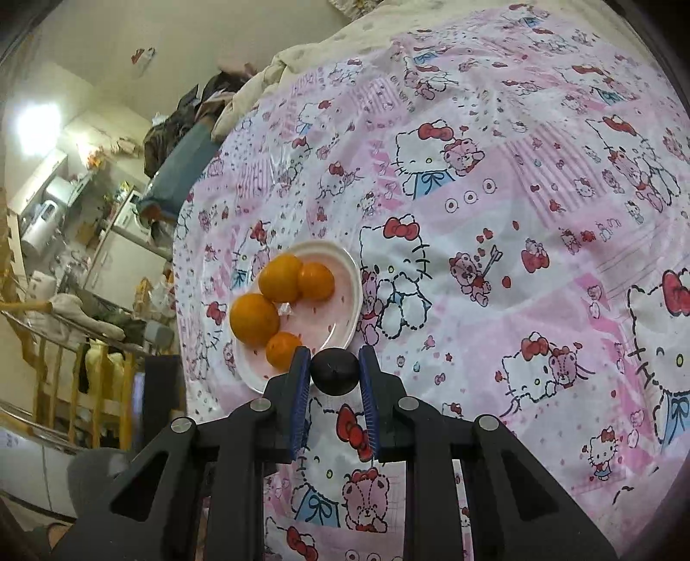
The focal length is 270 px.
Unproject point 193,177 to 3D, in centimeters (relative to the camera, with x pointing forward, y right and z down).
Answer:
(60.3, -37.9, -29.7)

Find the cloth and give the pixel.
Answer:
[518, 216]

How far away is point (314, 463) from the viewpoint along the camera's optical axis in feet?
0.738

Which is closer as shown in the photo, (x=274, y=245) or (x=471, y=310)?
(x=471, y=310)

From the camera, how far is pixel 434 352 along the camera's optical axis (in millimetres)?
200

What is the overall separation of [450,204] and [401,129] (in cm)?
17.8

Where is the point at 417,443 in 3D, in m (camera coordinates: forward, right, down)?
(0.059, 0.022, 0.041)

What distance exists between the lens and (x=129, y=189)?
2186 mm

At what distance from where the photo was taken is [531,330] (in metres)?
0.163

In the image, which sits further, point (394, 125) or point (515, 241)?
point (394, 125)

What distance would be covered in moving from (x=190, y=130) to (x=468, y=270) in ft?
3.049

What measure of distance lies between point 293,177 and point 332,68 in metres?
0.401

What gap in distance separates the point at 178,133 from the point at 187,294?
2.085ft

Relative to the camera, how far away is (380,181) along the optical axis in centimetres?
32.2

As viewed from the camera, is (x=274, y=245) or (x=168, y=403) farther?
(x=274, y=245)

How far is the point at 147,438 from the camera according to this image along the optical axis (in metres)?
0.111

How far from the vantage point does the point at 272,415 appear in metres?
0.074

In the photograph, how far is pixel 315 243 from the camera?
1.098ft

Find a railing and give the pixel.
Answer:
[98, 395]

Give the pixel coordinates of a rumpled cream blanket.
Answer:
(302, 56)
